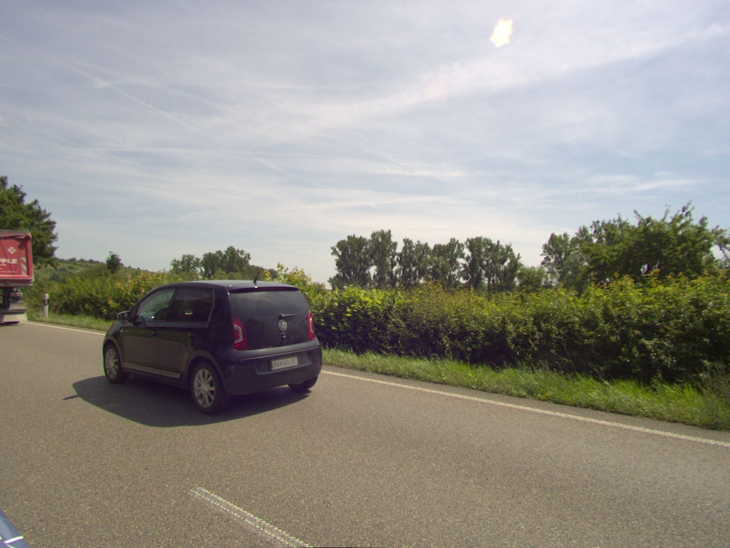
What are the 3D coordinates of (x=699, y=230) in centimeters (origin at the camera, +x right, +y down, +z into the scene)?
(1695, -214, 2420)

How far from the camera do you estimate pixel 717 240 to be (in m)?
23.5

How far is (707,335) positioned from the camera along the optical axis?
6642 mm

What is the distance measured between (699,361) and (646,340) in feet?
2.10

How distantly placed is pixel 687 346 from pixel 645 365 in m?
0.57

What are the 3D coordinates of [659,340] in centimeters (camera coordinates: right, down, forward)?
(429, 95, 693)

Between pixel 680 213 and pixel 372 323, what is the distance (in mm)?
26044

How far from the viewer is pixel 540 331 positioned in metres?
8.08

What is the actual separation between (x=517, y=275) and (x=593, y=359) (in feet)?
81.1

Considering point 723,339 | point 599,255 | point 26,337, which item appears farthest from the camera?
point 599,255

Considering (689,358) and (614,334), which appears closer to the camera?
(689,358)

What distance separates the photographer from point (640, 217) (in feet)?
80.0

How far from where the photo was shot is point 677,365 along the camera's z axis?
21.3 ft

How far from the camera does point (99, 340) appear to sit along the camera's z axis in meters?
11.4

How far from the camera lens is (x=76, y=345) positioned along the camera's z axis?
34.0 ft

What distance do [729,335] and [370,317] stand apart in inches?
211

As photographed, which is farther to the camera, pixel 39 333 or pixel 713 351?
pixel 39 333

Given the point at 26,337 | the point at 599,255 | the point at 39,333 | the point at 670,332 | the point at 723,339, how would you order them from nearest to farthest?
1. the point at 723,339
2. the point at 670,332
3. the point at 26,337
4. the point at 39,333
5. the point at 599,255

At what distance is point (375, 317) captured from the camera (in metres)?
4.50

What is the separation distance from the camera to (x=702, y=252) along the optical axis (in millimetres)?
25602

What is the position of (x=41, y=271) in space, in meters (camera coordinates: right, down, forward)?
(-10.14, -0.08, 13.67)

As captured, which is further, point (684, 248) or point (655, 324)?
point (684, 248)

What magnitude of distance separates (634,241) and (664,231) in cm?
130
